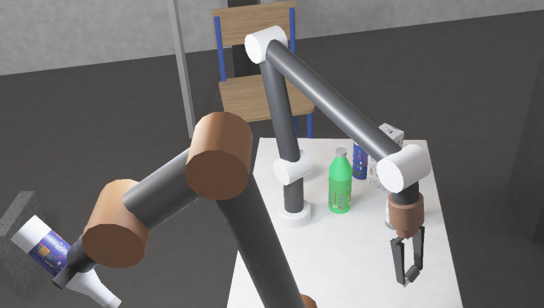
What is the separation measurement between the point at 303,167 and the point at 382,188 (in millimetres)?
322

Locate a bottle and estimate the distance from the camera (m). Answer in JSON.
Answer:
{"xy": [56, 260], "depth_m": 1.036}

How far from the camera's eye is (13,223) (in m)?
2.298

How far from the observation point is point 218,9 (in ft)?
9.134

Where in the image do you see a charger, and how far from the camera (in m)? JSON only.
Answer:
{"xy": [411, 274], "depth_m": 1.243}

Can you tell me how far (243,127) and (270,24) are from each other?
2.051 meters

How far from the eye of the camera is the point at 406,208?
112.0 centimetres

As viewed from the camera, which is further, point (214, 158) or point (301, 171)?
point (301, 171)

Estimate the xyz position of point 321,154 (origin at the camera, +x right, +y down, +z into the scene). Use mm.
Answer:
(162, 1, 1840)

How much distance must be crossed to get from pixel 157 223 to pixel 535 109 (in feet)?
7.086

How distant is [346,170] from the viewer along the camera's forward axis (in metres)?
1.524

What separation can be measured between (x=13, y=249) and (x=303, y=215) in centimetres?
137.7

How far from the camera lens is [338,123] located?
3.924ft

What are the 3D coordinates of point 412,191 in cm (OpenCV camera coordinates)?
(27.6, 7.4, 111.1)

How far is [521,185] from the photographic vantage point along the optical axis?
2.710 meters

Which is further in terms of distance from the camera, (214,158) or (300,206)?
(300,206)

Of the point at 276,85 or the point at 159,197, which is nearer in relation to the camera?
the point at 159,197

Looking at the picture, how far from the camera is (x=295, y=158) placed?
1.467m

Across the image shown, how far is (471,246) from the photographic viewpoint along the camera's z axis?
257.6 centimetres
